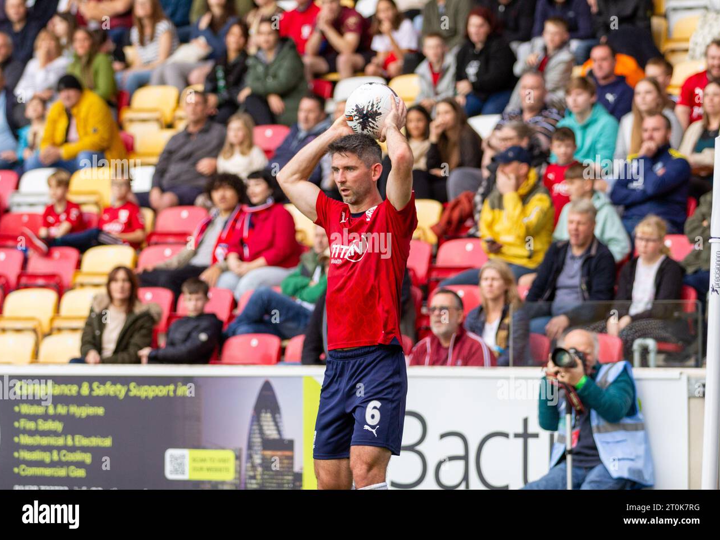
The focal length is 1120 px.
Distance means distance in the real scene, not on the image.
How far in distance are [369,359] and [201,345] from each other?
380 centimetres

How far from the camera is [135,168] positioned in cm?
1246

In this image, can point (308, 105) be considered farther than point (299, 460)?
Yes

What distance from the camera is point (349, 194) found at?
18.3 ft

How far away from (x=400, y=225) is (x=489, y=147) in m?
4.81

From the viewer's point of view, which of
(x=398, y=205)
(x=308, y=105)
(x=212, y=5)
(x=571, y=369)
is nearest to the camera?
(x=398, y=205)

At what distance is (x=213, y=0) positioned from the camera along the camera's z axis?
532 inches

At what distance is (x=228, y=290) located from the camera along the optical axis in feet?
32.5

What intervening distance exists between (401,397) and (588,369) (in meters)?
2.43

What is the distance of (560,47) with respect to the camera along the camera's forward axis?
1095 cm

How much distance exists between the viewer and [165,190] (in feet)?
38.7

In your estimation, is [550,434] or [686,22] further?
[686,22]

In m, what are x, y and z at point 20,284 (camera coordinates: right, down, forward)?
(-3.37, 0.15, 11.17)

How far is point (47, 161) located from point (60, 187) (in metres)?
1.35

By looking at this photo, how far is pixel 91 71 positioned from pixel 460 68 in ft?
14.8

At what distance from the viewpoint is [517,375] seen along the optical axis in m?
7.53

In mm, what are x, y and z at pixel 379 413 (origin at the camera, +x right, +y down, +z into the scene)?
(94, 680, 5340)

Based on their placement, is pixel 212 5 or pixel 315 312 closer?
pixel 315 312

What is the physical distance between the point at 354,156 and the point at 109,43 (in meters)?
9.48

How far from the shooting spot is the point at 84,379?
824cm

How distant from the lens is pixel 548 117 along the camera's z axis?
1037 centimetres

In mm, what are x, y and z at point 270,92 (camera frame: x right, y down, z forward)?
(-961, -1906, 12102)

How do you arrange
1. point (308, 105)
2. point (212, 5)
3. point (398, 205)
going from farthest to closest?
point (212, 5)
point (308, 105)
point (398, 205)
